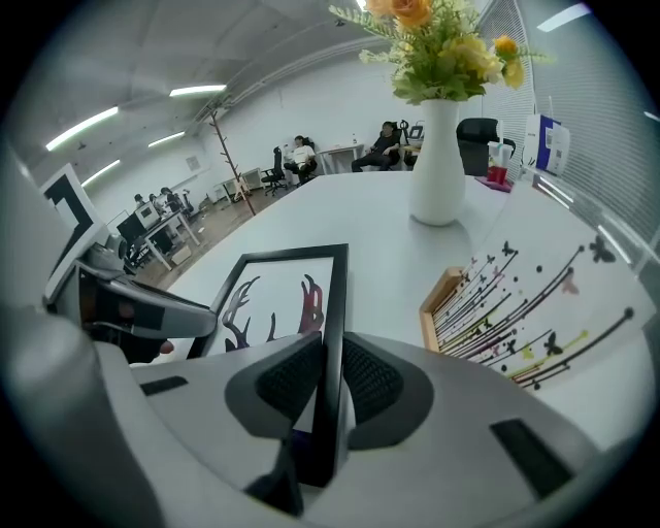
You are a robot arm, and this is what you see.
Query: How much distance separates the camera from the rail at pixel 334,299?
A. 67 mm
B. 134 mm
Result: B
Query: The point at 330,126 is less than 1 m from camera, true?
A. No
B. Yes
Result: A
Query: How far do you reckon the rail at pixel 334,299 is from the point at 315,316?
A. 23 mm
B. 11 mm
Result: A
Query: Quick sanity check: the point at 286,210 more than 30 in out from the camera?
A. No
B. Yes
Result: A
